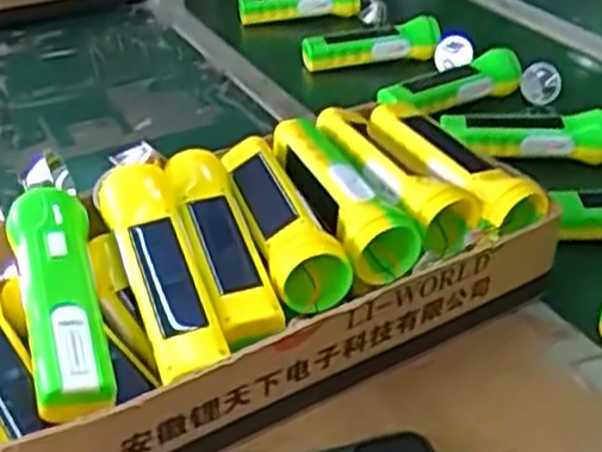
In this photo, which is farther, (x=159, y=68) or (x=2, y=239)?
(x=159, y=68)

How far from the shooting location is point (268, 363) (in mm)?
484

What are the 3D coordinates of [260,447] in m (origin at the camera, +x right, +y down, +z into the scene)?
(-0.025, 0.136, 0.514)

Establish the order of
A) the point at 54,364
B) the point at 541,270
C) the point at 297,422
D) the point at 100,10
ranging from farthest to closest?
1. the point at 100,10
2. the point at 541,270
3. the point at 297,422
4. the point at 54,364

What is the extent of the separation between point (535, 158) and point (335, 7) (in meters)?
0.472

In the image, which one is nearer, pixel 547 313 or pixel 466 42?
pixel 547 313

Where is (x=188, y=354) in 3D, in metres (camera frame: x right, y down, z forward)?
(-0.064, 0.074, 0.479)

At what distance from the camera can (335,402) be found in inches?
21.38

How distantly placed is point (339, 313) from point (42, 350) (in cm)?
17.2

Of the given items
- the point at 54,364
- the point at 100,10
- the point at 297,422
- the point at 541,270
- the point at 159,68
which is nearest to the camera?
the point at 54,364

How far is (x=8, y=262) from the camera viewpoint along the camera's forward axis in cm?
57.3

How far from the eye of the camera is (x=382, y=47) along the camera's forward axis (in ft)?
3.319

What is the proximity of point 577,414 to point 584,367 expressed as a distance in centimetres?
4.6

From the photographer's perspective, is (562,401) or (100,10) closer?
(562,401)

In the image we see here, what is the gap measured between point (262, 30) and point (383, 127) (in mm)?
574

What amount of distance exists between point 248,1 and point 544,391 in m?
0.742

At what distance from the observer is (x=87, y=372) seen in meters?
0.459

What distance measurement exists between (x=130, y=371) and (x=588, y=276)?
0.410 m

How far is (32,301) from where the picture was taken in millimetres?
499

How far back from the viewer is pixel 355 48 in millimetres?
1029

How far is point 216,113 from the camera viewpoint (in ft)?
3.014

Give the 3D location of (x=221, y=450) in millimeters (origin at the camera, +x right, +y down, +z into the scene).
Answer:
(-47, 133, 499)

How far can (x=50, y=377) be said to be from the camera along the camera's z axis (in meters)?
0.469
